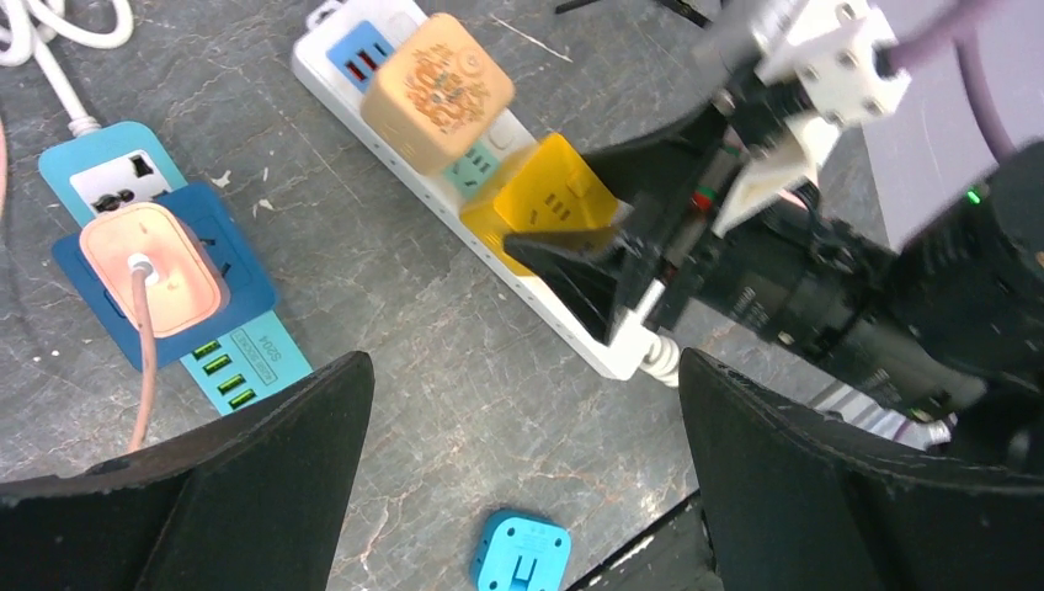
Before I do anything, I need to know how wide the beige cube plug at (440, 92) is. ~0.071 m
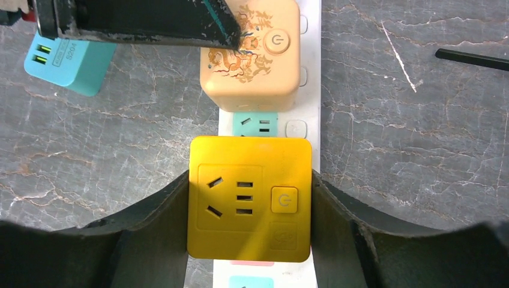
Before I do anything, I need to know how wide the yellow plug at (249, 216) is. ~0.057 m
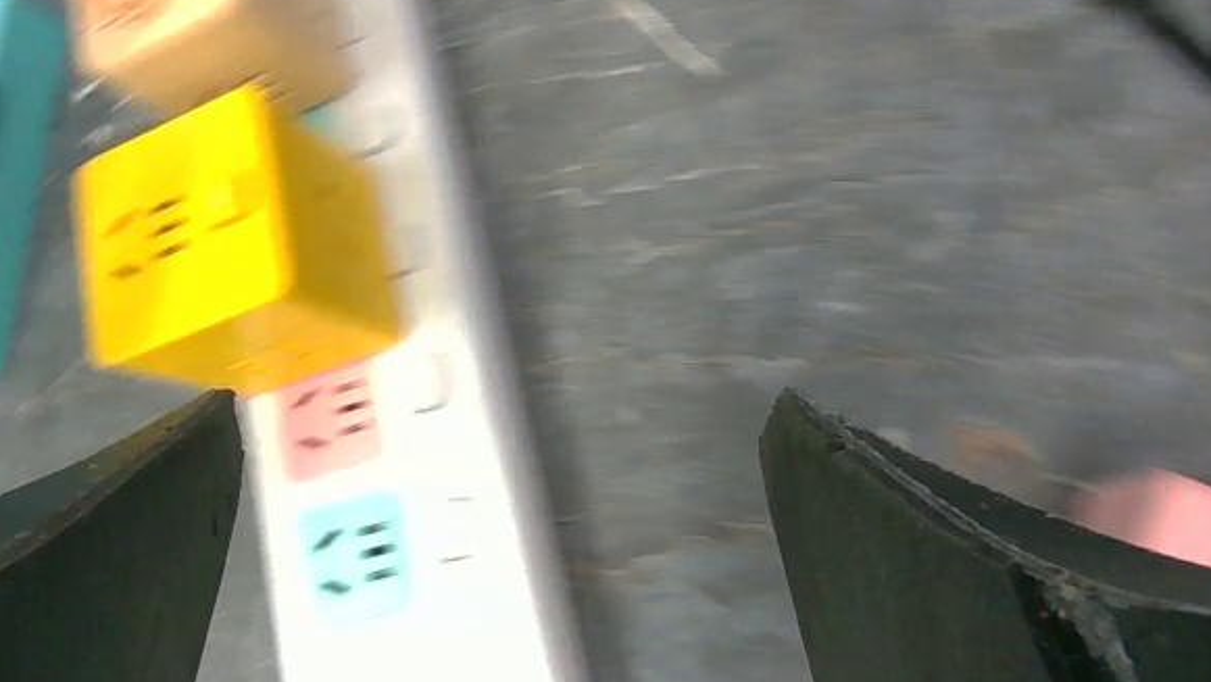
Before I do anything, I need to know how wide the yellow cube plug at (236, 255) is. ~0.081 m
